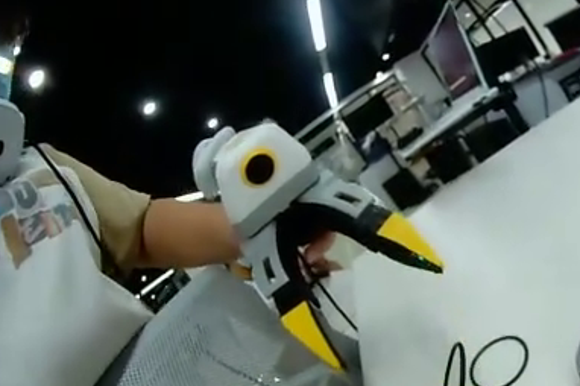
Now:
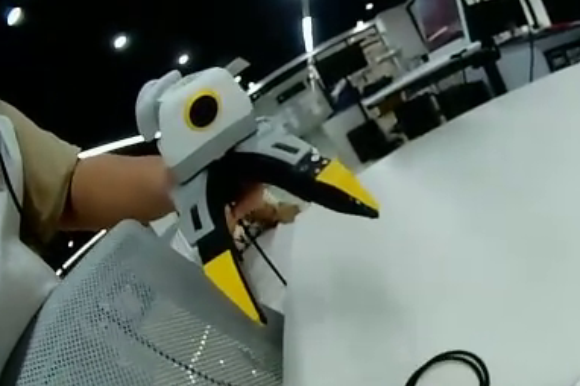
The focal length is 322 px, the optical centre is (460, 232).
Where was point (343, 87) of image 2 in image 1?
[373, 139]
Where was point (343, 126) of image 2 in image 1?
[378, 177]
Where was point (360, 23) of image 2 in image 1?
[380, 74]
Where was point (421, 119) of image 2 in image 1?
[452, 162]
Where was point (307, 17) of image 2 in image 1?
[327, 73]
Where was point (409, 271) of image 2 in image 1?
[461, 288]
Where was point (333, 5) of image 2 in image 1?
[351, 60]
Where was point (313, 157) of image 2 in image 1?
[374, 208]
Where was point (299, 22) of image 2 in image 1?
[321, 78]
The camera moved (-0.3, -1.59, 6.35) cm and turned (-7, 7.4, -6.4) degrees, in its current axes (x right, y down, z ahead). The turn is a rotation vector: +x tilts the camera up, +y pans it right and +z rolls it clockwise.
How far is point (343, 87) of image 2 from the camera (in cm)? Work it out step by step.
Match in image 1: (373, 139)
Lens distortion: too large to triangulate
Depth by eye ≈ 305.6 cm
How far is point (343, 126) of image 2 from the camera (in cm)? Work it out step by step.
Match in image 1: (378, 177)
Lens distortion: too large to triangulate
Depth by eye ≈ 315.3 cm
